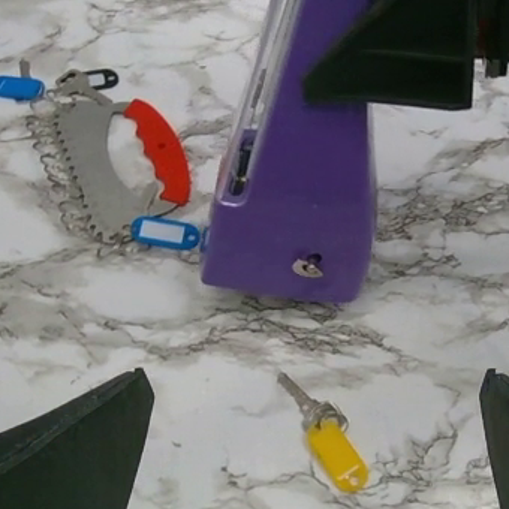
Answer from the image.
Prompt: To stop the blue-tagged key at 150,229 from being pushed sideways into the yellow-headed key at 324,421, which side of the blue-tagged key at 150,229 should a stopper go on, left or right, as the camera sees it?
Response: right

Prompt: If the two objects switched spots, which would shift right in the camera's view, the blue-tagged key at 150,229 or the yellow-headed key at 324,421?
Response: the blue-tagged key

Prompt: With pixel rows counted downward from the top edge, which has the larger row number, the blue-tagged key at 150,229 or the yellow-headed key at 324,421?
Response: the yellow-headed key

